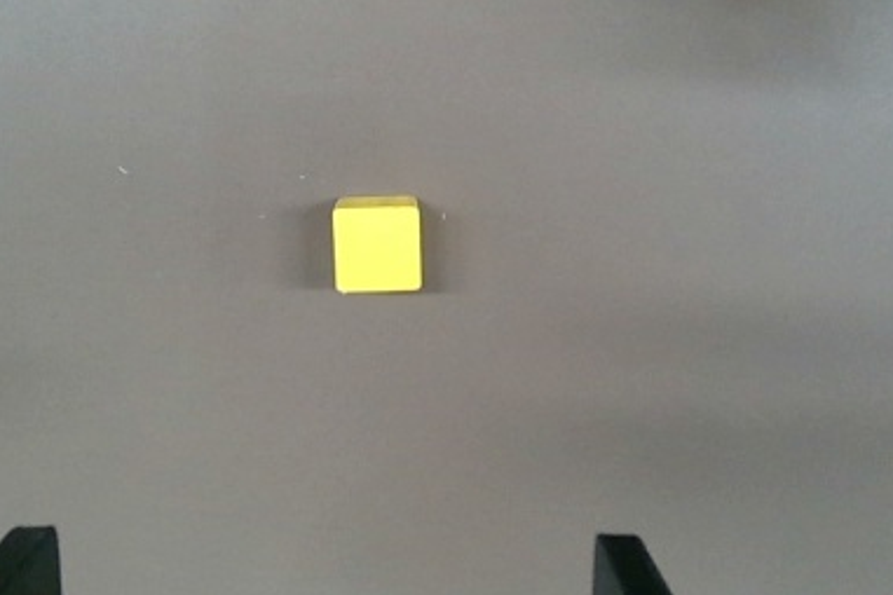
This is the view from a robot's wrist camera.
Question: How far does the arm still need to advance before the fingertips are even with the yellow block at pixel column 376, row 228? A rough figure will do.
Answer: 360 mm

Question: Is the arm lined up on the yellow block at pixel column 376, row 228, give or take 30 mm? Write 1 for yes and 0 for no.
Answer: 1

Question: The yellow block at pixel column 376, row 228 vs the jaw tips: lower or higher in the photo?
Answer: higher

